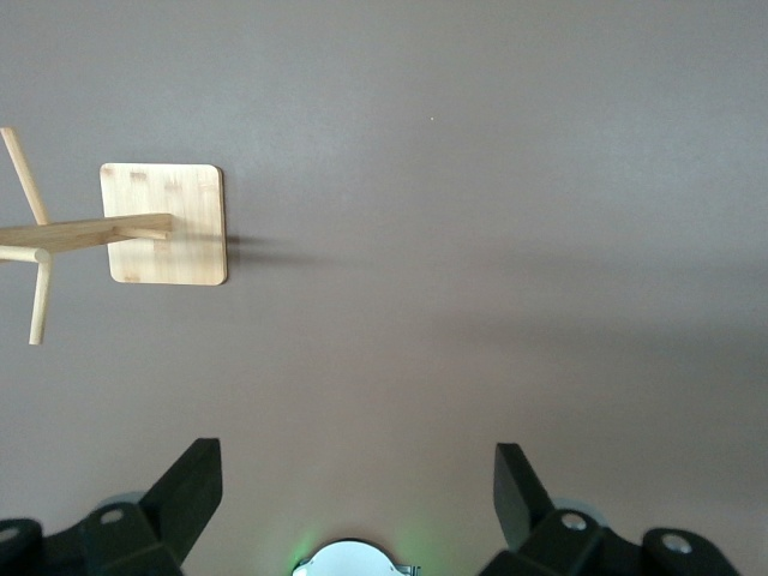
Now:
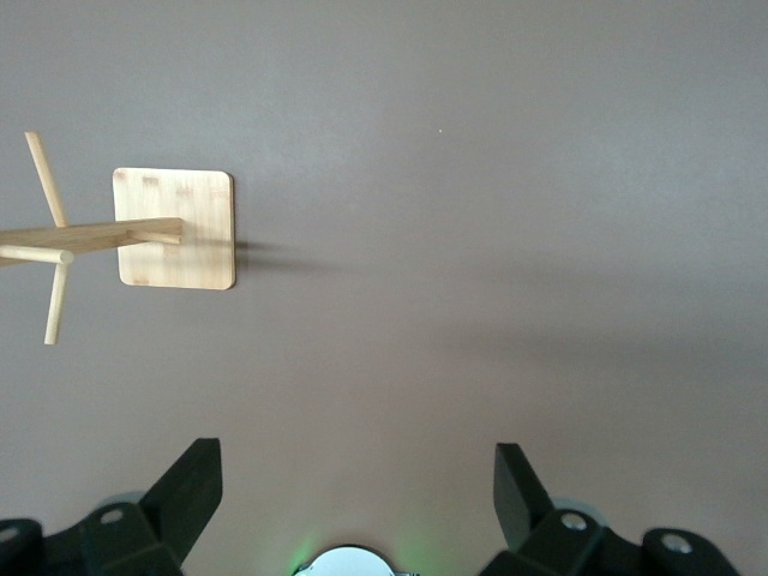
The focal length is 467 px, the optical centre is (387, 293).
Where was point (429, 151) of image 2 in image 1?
[421, 140]
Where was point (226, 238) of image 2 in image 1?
[216, 232]
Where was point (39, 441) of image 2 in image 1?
[35, 441]
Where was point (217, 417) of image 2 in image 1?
[213, 413]
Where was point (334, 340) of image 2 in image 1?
[329, 334]
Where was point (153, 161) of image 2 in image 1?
[140, 156]
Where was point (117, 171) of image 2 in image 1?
[104, 166]
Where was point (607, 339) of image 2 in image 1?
[606, 327]
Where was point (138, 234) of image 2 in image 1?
[124, 230]
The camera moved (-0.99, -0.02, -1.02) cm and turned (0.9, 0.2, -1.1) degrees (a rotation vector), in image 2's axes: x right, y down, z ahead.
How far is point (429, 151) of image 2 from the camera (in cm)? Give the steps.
Same point in image 1: (421, 140)
Lens distortion: small
With the camera's turn undone = (421, 140) rotated by (-0.9, -0.2, 1.1) degrees = (422, 149)
Shift in x = 422 − 429 = -7 px, too small to triangulate
Estimated depth ≈ 61.1 cm
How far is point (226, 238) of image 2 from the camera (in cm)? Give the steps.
Same point in image 1: (216, 232)
Lens distortion: small
With the camera's turn undone = (216, 232) rotated by (-0.9, -0.2, 1.1) degrees = (216, 236)
Shift in x = 216 − 226 = -10 px
Pixels from centre = 216 − 387 = -171 px
Depth = (focal length × move right − pixels from centre × move ahead) ÷ shift = (467 × (-0.99) − (-171) × (-1.02)) ÷ (-10) = (-462.33 − 174.42) ÷ (-10) = -636.75 ÷ (-10) = 63.7 cm
